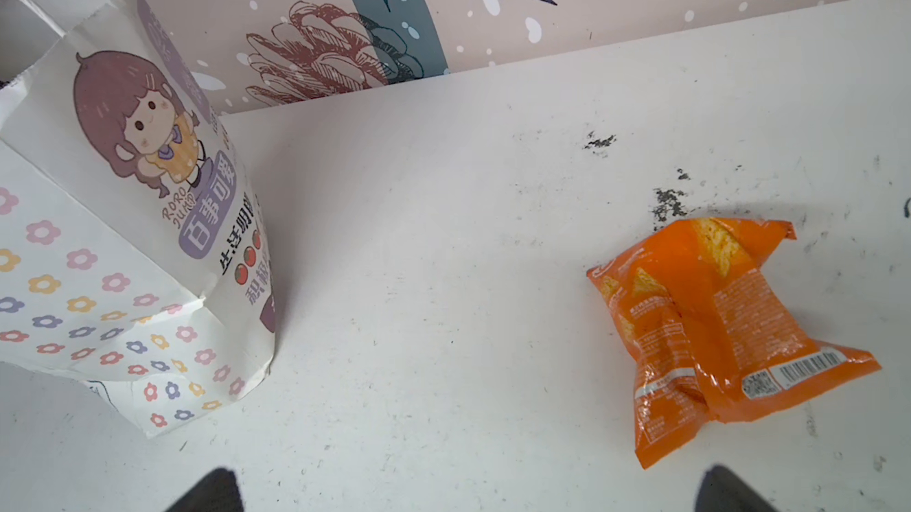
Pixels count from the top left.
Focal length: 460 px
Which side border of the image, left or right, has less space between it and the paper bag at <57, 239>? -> left
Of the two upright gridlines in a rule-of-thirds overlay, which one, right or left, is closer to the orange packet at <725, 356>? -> right
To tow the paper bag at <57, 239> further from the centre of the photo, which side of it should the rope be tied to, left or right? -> left
